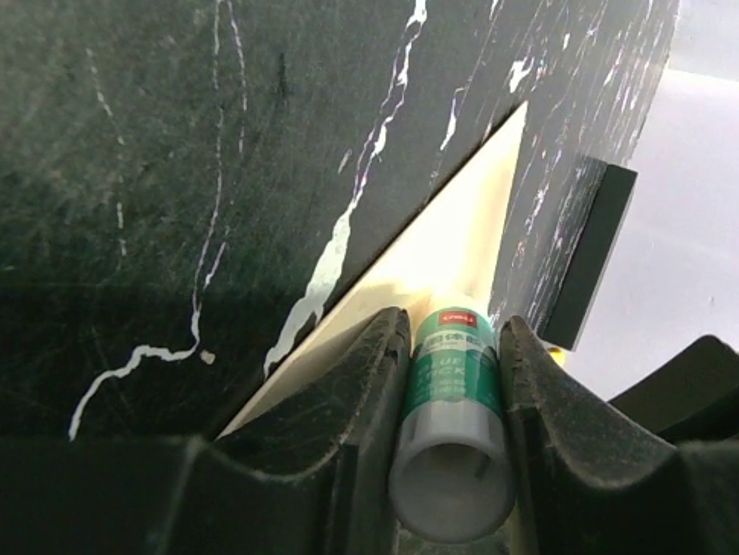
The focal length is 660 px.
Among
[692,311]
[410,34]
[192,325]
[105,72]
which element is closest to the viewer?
[105,72]

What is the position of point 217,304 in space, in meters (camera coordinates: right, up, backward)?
(-0.020, -0.003, -0.091)

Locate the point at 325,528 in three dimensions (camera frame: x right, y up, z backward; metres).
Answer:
(-0.004, -0.024, -0.064)

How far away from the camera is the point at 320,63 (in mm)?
92

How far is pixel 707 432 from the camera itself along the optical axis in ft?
0.603

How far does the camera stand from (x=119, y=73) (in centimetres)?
6.3

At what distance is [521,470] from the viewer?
0.091m

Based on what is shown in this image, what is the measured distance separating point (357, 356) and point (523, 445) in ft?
0.116

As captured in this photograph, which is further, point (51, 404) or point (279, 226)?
point (279, 226)

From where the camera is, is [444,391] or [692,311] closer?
[444,391]

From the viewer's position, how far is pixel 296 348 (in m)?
0.118

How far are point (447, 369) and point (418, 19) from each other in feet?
0.204

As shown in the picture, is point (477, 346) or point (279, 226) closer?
point (279, 226)

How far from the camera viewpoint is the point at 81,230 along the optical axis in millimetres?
66

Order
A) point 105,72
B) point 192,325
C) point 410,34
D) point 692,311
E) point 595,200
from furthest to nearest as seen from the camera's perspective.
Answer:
point 692,311, point 595,200, point 410,34, point 192,325, point 105,72

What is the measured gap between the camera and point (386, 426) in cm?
10.4

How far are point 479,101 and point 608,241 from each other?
1.312 ft

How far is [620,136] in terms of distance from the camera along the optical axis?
1.792ft

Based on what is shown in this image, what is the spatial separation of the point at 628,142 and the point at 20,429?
0.707 m

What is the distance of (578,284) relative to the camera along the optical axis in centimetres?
52.4

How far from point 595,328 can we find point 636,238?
0.128 m

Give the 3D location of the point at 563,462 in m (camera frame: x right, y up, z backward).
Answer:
(0.020, -0.019, -0.065)

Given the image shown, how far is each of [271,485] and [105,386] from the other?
1.54 inches
